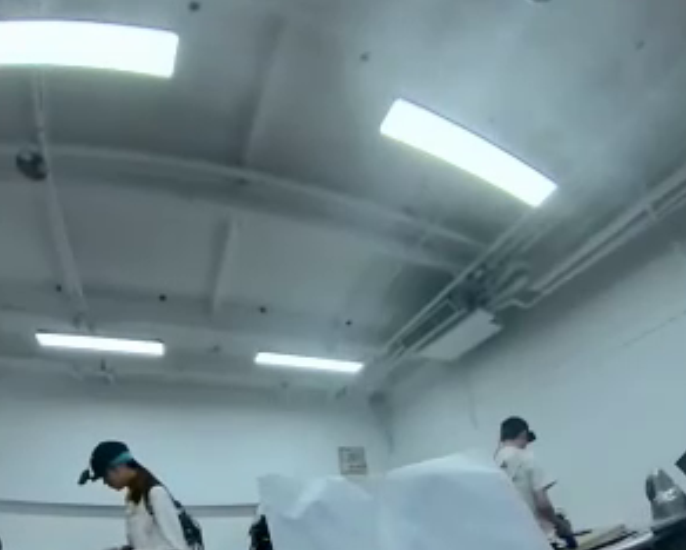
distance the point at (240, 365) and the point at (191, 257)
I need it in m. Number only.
1.76
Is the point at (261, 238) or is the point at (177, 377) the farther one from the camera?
point at (177, 377)
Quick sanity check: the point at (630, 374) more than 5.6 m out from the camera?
no
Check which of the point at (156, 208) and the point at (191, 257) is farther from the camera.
point at (191, 257)
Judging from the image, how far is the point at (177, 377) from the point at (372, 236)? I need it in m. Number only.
2.99
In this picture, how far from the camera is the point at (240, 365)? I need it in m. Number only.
4.34
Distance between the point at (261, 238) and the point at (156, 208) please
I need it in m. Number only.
0.92
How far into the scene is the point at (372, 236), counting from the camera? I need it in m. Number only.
3.09
